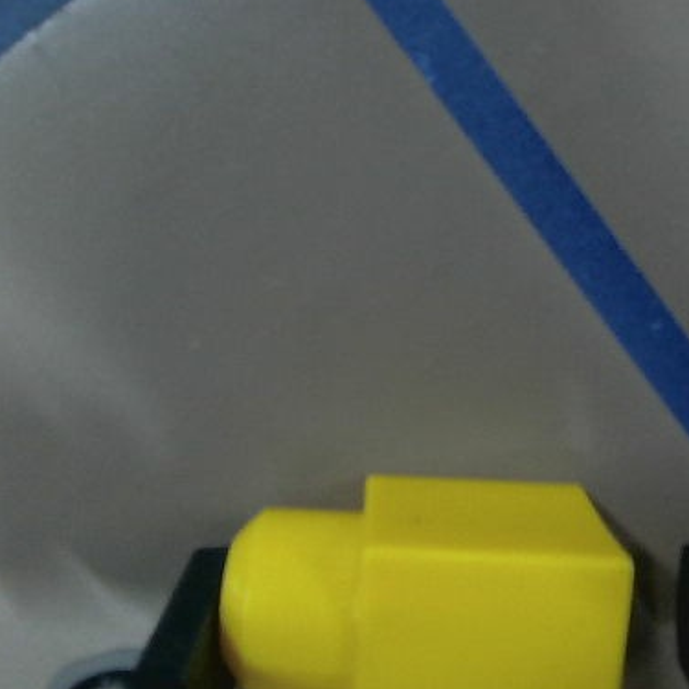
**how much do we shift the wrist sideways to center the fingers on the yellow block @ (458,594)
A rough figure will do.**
left by 4 millimeters

